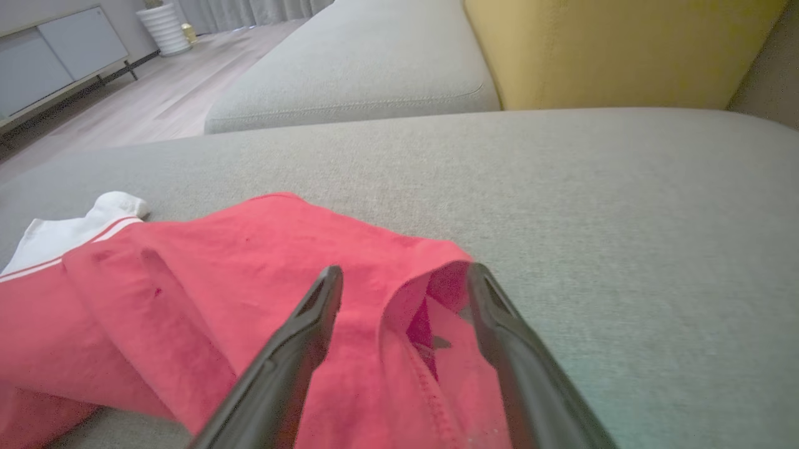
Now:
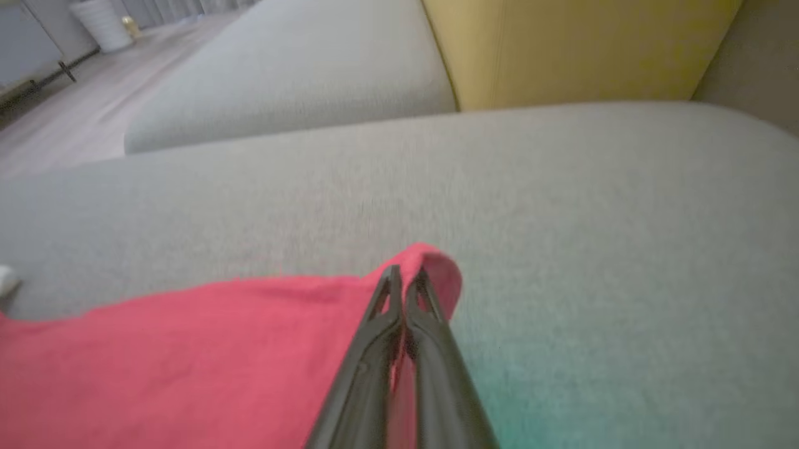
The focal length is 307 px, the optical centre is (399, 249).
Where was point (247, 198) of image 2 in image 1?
[338, 162]
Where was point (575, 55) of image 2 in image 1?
[616, 63]
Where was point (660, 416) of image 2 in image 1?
[682, 316]
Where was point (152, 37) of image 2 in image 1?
[208, 43]
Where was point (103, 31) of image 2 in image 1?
[164, 36]
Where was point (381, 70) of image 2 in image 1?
[436, 73]
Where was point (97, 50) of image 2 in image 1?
[157, 52]
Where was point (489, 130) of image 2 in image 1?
[539, 120]
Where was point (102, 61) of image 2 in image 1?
[161, 63]
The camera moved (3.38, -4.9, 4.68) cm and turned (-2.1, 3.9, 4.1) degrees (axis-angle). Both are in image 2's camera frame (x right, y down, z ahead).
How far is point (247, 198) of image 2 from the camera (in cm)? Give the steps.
Match in image 1: (338, 162)
Lens distortion: small
Without the rotation = (338, 162) rotated by (2.1, -3.9, -4.1) degrees = (308, 154)
Parallax in x = 308 − 247 = 61 px
Pixels from centre = 308 − 399 = -91 px
Depth = (focal length × move right − pixels from centre × move ahead) ÷ parallax = (307 × 3.38 − (-91) × 4.68) ÷ 61 = (1037.66 − (-425.88)) ÷ 61 = 1463.54 ÷ 61 = 24.0 cm
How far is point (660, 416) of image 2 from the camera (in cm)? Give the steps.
Match in image 1: (682, 316)
Lens distortion: too large to triangulate
Depth ≈ 12.0 cm
